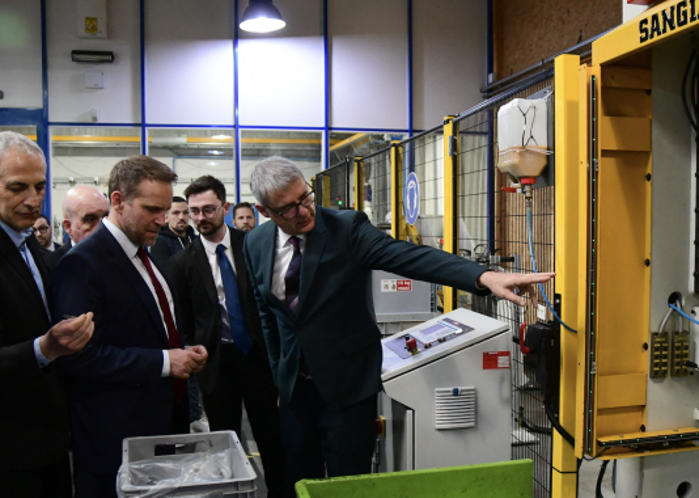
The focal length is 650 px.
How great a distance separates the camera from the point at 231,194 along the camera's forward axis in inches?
318

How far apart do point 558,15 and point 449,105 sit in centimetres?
193

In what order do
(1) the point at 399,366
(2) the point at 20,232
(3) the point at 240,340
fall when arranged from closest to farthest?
1. (2) the point at 20,232
2. (1) the point at 399,366
3. (3) the point at 240,340

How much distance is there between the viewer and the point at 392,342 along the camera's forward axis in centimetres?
295

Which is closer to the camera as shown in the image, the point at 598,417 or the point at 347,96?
the point at 598,417

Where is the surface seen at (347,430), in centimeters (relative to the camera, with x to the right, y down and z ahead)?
(-1, 68, 240)

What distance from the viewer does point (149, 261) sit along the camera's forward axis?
2.26m

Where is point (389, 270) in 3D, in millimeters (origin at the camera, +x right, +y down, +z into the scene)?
(148, 80, 2377)

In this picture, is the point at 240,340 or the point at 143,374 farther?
the point at 240,340

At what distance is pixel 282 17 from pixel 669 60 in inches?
238

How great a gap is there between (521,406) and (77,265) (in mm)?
2344

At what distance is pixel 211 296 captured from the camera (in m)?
3.09

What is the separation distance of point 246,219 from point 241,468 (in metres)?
4.00

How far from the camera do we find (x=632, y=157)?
85.0 inches

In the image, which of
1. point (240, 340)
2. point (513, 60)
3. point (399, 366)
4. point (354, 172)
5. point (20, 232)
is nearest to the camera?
point (20, 232)

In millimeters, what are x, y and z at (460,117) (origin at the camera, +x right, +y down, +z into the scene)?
(533, -631, 3105)

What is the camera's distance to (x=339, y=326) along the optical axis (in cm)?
238

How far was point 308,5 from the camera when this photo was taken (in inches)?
326

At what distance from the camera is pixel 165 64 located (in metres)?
8.00

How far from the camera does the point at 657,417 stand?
7.23 ft

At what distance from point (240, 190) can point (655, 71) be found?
646 centimetres

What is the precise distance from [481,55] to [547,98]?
678 cm

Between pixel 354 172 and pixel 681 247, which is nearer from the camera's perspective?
pixel 681 247
